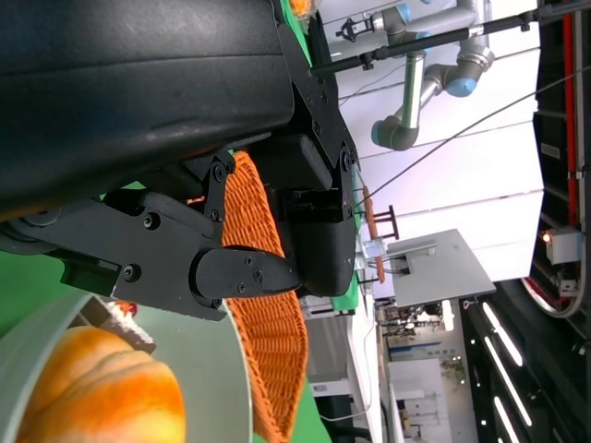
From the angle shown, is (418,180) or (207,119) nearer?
(207,119)

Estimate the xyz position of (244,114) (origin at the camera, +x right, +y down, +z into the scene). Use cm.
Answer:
(-1.2, -2.3, 7.9)

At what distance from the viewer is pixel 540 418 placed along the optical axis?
15.894ft

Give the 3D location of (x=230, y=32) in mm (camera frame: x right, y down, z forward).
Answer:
(-14, -39, 74)

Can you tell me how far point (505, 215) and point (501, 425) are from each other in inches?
174.89

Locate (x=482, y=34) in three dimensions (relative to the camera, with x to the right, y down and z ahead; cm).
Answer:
(39.0, -40.5, 77.1)

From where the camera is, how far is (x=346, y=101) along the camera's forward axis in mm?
1924

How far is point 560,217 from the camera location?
13.503 ft

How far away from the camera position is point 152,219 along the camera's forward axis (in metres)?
0.087

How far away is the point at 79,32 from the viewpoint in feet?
0.175

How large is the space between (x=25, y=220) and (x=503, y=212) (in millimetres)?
2393

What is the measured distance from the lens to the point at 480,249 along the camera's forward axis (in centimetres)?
226.6

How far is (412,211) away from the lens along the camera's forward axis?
216.5 cm

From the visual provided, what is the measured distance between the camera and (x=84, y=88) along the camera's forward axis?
54 mm

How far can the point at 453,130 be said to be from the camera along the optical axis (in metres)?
1.898

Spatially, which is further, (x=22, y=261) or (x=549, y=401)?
(x=549, y=401)

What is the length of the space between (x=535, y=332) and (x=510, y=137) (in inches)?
159.88

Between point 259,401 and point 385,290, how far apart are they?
219.0 centimetres

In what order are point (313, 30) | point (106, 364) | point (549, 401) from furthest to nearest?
point (549, 401) > point (313, 30) > point (106, 364)

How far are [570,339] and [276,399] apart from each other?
5.677m

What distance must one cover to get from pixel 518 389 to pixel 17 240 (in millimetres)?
6199

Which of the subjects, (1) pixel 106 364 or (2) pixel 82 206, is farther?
(1) pixel 106 364

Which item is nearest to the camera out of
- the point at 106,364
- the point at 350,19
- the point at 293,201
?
the point at 293,201
